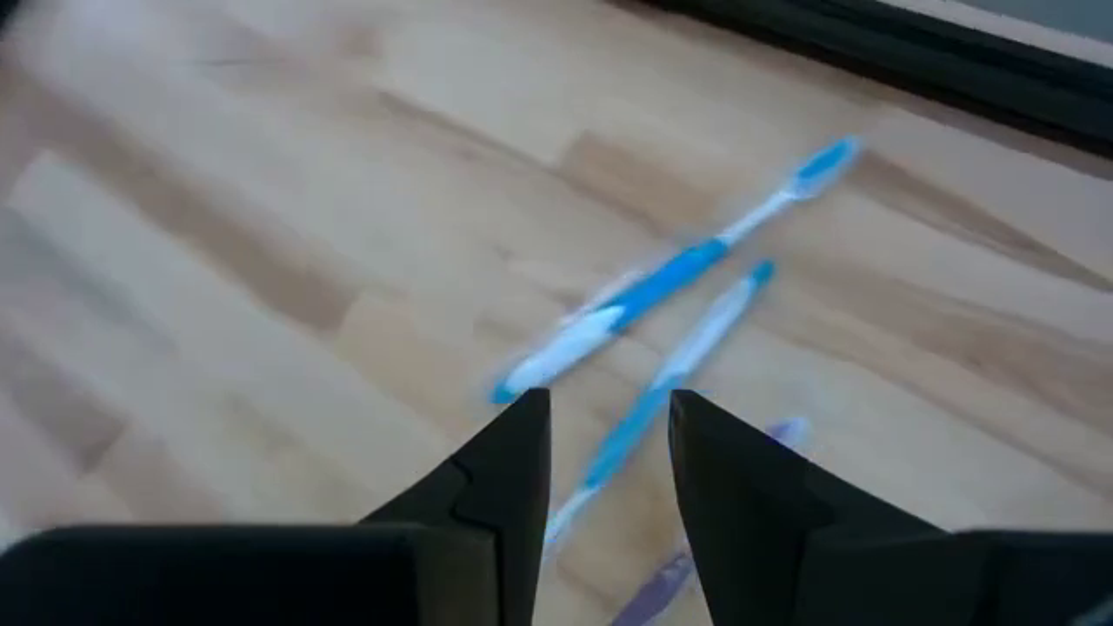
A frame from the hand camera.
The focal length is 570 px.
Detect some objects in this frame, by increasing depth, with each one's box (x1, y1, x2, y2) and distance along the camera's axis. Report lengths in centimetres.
1. blue toothbrush: [544, 261, 776, 558]; 23.1 cm
2. blue toothbrush: [490, 137, 859, 403]; 24.1 cm

